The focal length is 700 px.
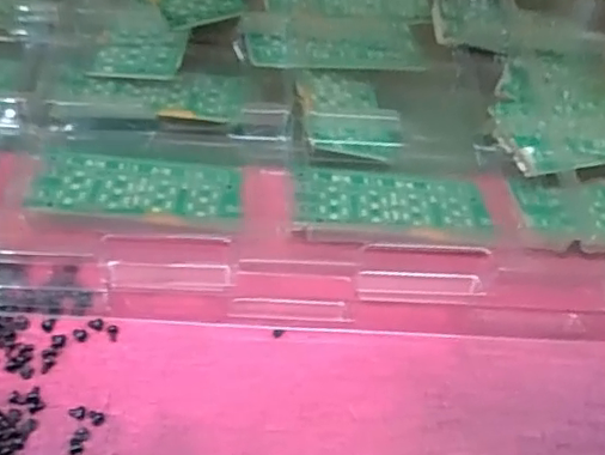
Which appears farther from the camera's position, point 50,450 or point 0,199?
point 0,199

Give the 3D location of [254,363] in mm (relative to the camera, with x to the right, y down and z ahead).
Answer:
(-20, 55, 277)

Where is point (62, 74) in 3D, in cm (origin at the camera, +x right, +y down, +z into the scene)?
(-12.2, -7.8, 35.4)

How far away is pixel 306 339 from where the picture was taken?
0.289 meters

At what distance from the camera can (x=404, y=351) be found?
288 millimetres

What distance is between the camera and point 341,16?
0.405m

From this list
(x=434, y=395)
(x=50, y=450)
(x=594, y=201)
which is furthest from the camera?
(x=594, y=201)

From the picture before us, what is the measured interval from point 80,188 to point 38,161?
0.027 meters

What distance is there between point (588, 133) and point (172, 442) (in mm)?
252

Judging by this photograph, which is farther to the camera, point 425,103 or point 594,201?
point 425,103

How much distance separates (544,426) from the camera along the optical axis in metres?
0.276

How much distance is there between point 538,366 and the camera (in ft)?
0.957

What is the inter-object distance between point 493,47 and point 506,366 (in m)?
0.188

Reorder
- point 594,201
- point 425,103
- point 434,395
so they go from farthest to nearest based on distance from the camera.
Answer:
point 425,103
point 594,201
point 434,395

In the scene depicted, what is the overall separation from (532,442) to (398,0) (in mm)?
264

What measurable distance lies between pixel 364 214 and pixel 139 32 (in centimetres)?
16.3

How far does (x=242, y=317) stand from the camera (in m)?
0.289

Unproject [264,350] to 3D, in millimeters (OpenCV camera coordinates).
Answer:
(-15, 50, 282)

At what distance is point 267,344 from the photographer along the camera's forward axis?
0.932 ft

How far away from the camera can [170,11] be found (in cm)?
38.9

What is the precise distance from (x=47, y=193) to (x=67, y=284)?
0.138 feet

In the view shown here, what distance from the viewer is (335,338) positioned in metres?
0.290
